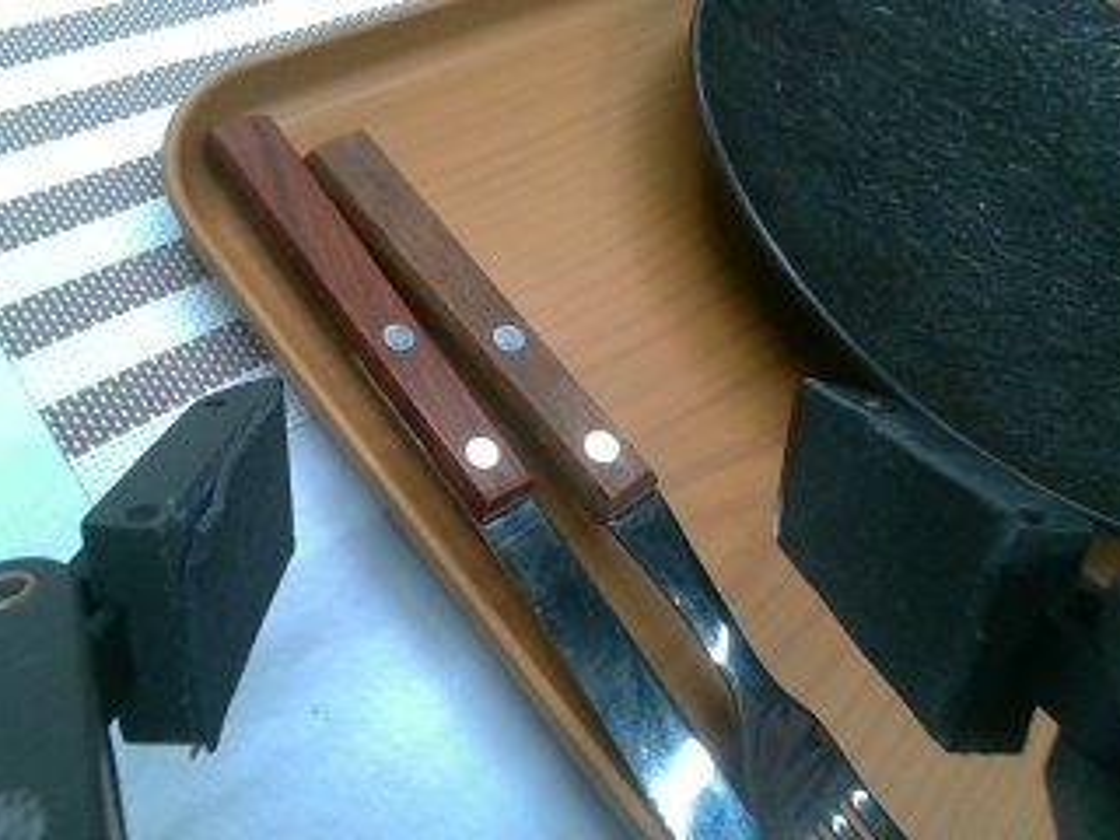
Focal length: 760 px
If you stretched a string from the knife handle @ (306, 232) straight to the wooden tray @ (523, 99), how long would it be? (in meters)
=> About 0.079 m, straight-line.
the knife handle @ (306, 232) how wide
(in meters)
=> Approximately 0.013 m.
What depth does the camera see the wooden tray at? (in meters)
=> I'd estimate 0.195 m.
